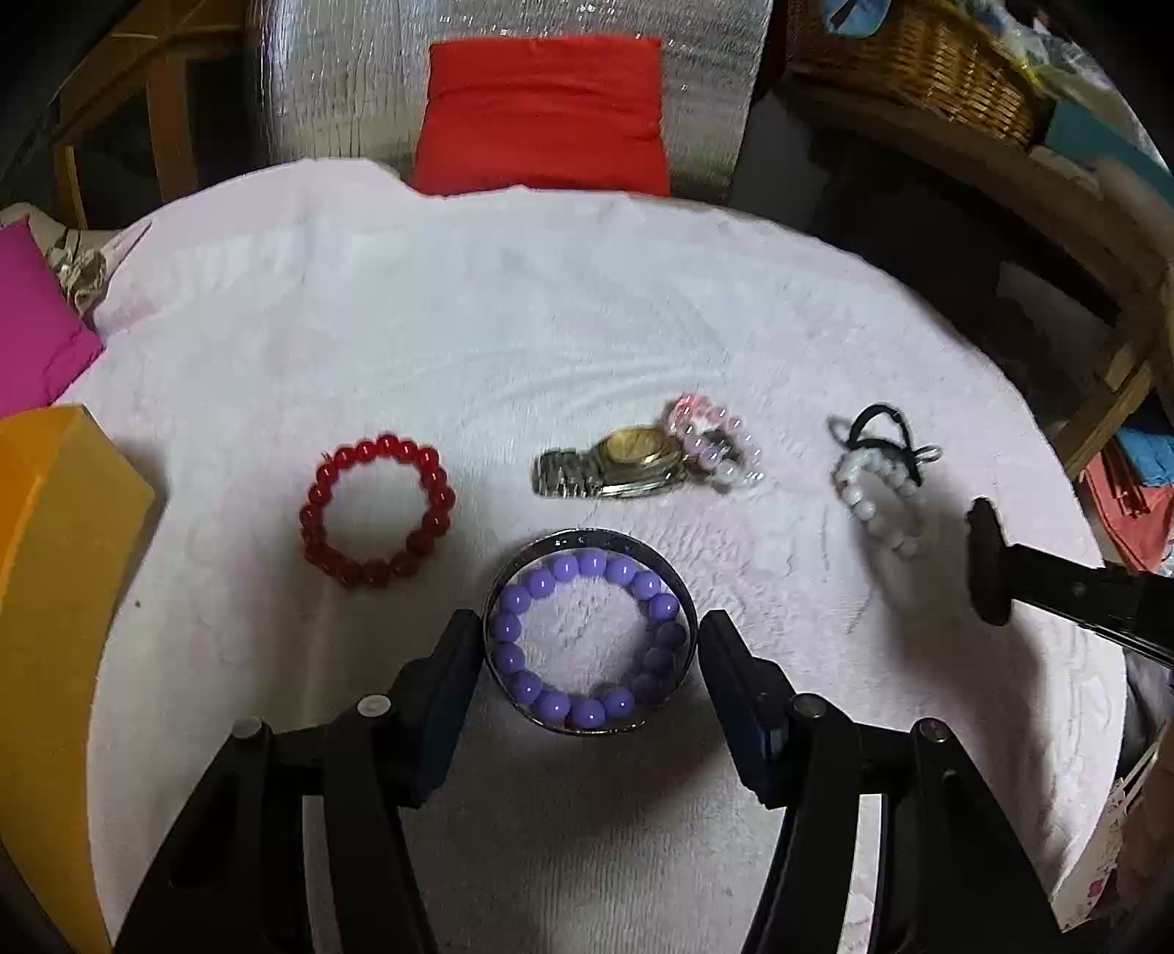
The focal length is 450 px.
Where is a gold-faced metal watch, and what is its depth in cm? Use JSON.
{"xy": [633, 461], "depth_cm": 15.7}
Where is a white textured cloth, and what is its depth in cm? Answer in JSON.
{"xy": [495, 329], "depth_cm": 22.2}
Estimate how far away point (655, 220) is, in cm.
37.1
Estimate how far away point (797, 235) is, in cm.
43.0
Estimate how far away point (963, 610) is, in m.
0.148
